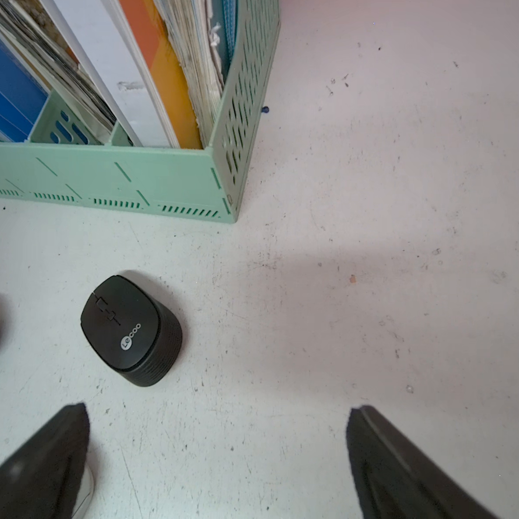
- the mint-green file organizer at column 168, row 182 horizontal side vs hand: left
- jaw tips to the mint-green file organizer forward along the approach axis (millimeters): 174
- the mint-green file organizer up/down from approach axis (gripper frame) (millimeters; positive means down): -32
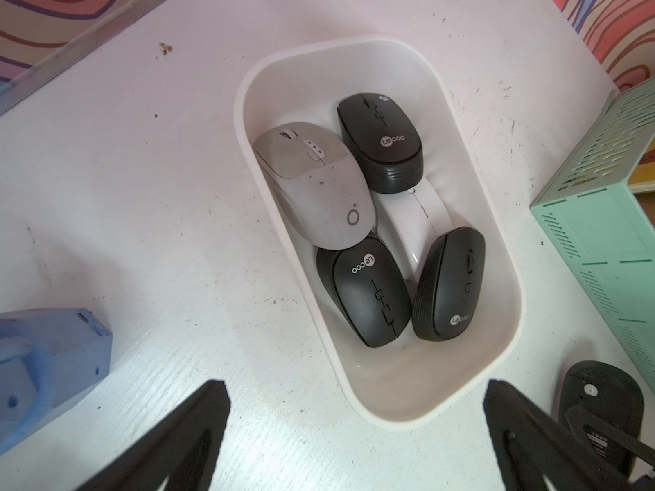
- the white storage box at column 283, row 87 horizontal side vs hand: left
- jaw tips to the white storage box forward along the approach axis (millimeters): 168
- the white storage box up/down from approach axis (gripper frame) (millimeters; positive means down): -92
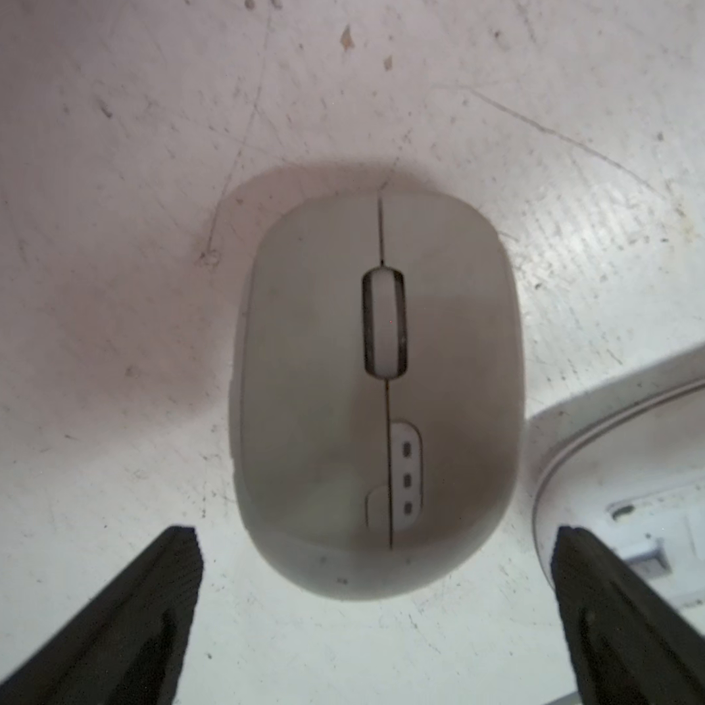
- jaw tips to the pale grey plastic computer mouse forward along the approach axis (millimeters): 5
- the pale grey plastic computer mouse up/down from approach axis (gripper frame) (millimeters; count down as positive): -37
